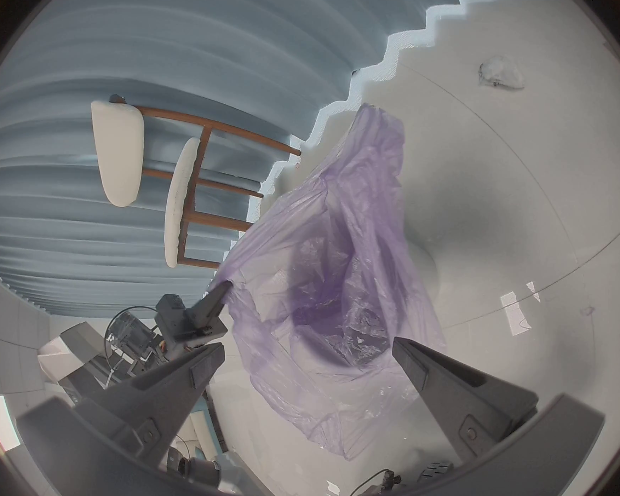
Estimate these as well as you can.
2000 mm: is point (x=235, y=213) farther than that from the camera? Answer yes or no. No.
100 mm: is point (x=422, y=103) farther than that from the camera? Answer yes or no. Yes.
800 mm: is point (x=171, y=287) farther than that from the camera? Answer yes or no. Yes.
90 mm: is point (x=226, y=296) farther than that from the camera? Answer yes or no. Yes.
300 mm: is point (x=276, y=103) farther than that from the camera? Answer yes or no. Yes.
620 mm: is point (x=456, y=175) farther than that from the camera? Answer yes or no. No.
